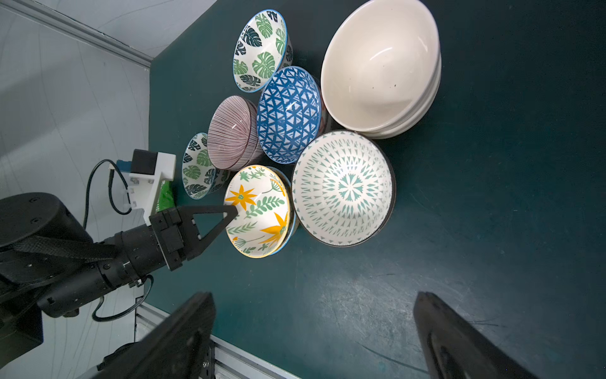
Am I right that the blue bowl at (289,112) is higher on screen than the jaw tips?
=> Yes.
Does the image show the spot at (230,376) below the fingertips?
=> Yes.
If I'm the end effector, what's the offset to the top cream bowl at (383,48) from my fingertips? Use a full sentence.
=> The move that takes the tool tip to the top cream bowl at (383,48), in its own frame, is 0.084 meters right, 0.110 meters up and 0.215 meters forward.
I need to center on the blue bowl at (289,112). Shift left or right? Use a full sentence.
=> The blue bowl at (289,112) is positioned to the gripper's left.
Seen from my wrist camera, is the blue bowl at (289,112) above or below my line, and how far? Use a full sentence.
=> On the wrist cam picture, the blue bowl at (289,112) is away from where the fingers aim, vertically, by 0.035 meters up.
